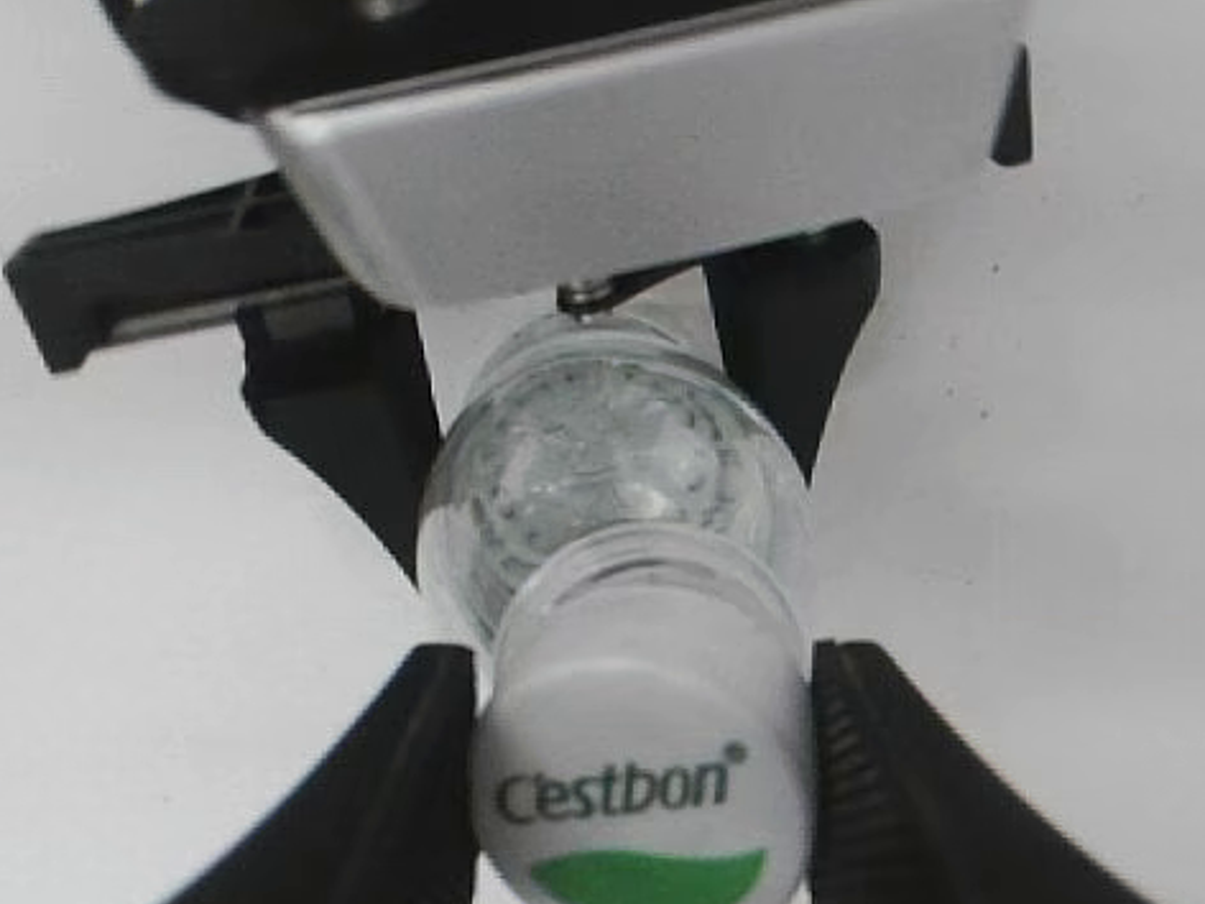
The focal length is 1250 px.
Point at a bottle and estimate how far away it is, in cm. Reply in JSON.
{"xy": [616, 504], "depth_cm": 15.5}
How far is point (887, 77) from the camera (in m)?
0.111
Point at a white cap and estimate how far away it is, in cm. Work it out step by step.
Location: (644, 734)
Edge pixels: (476, 740), (810, 740)
Size in pixels = 810 − 476 = 334 px
Real size ≈ 2.9 cm
Distance from the camera = focal length × real size ÷ size in pixels = 1250 × 2.9 ÷ 334 = 10.9 cm
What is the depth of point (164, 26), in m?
0.108
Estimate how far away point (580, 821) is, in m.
0.110
